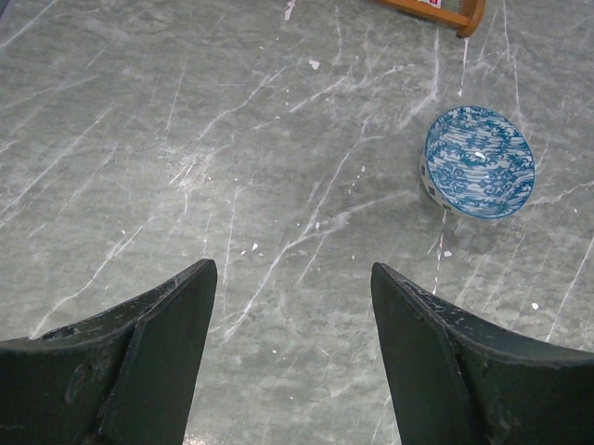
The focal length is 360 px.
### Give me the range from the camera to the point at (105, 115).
It's about 367 millimetres away.

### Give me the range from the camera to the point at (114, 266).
It's about 337 millimetres away.

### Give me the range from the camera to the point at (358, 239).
It's about 377 millimetres away.

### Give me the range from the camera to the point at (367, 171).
It's about 395 millimetres away.

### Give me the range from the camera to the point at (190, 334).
It's about 118 millimetres away.

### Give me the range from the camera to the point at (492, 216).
It's about 345 millimetres away.

